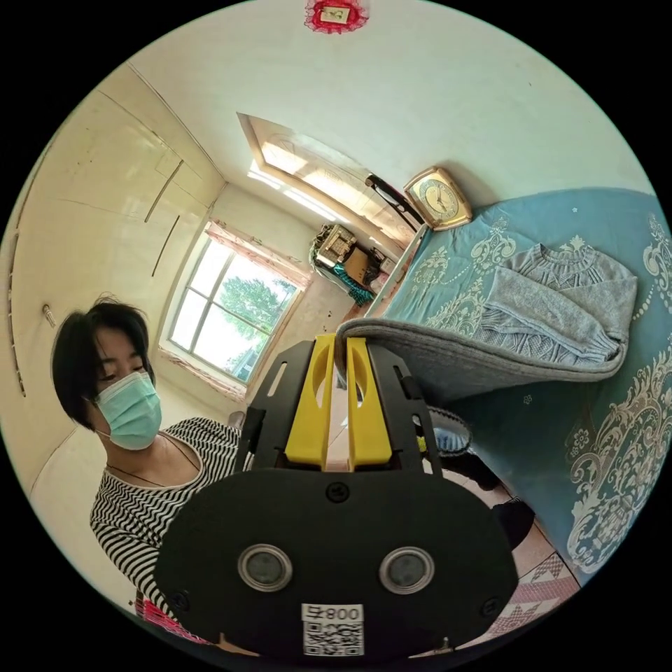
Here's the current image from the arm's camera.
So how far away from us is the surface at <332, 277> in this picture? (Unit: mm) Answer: That's 2770 mm.
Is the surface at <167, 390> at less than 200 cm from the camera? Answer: no
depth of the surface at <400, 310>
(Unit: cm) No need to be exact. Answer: Close to 111 cm.
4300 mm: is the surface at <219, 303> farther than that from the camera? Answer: no
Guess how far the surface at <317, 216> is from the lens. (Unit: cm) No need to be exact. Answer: Around 251 cm.
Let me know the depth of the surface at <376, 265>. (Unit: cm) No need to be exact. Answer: The depth is 257 cm.
